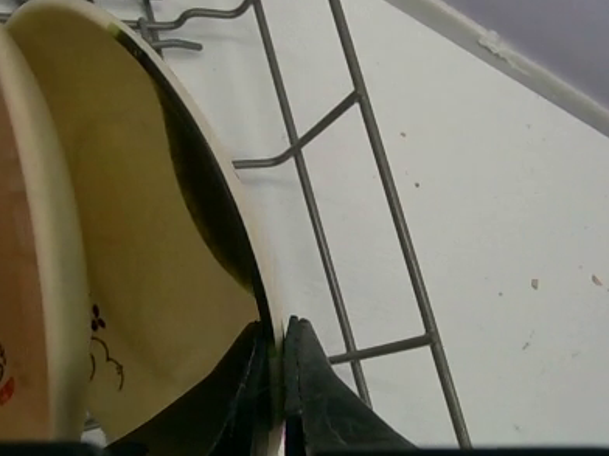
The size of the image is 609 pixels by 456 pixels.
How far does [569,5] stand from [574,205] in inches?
5.34

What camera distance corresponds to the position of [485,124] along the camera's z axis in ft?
1.357

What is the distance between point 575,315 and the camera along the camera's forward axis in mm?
400

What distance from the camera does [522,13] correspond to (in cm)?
43.4

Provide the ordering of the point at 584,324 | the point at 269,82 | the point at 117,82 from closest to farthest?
the point at 117,82, the point at 269,82, the point at 584,324

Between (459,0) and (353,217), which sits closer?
(353,217)

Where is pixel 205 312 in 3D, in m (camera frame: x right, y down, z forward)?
(-0.027, 0.024, 0.169)

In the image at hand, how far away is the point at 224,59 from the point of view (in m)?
0.331

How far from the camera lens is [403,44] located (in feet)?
1.309

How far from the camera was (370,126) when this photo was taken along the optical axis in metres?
0.244

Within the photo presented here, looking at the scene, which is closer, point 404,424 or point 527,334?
point 404,424

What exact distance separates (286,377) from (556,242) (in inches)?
13.91

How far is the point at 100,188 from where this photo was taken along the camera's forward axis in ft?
0.594

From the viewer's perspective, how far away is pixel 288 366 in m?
0.110

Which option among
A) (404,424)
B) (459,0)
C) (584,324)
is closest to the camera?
(404,424)

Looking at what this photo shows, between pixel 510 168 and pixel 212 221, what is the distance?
1.000ft

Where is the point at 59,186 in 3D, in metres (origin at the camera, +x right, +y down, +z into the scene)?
(-0.052, -0.009, 0.131)

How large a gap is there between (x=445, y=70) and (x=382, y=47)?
4.9cm

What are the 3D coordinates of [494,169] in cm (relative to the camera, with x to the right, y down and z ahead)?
(12.5, -3.8, 40.5)

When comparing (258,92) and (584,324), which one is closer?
(258,92)

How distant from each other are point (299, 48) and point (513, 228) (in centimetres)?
17.7

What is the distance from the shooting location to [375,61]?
383mm

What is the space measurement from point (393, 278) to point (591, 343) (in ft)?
0.519
